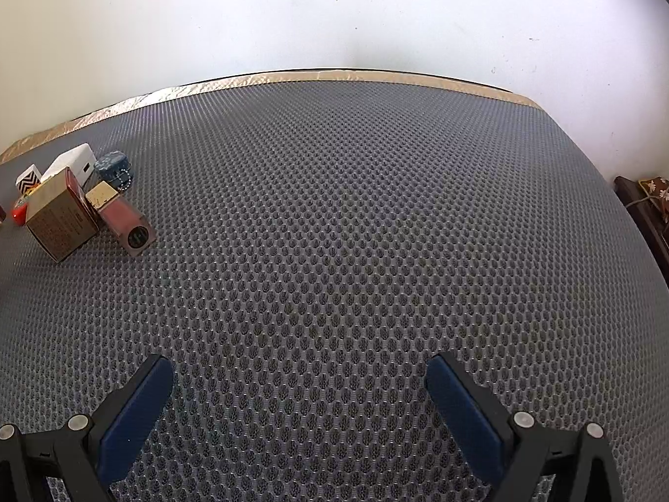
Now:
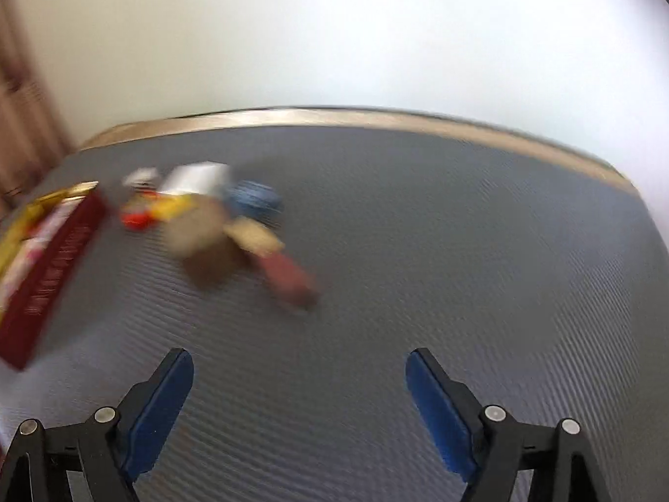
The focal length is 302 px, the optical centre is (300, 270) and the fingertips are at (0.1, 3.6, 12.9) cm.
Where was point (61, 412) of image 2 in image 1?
out of view
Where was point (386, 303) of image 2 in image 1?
[228, 228]
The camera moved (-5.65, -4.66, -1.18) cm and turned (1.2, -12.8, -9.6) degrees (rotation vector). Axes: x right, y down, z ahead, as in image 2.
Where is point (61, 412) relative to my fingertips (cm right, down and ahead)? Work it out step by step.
In image 1: out of view, so can't triangulate
Depth: about 16.5 cm
Right of the camera: about -19.3 cm
Down from the camera: about 11.4 cm
From the fingertips = (right, down, depth) - fingertips = (-19.3, 11.4, 16.5) - (0.1, 3.6, 12.9) = (-19.4, 7.8, 3.6) cm
Between the fingers? no
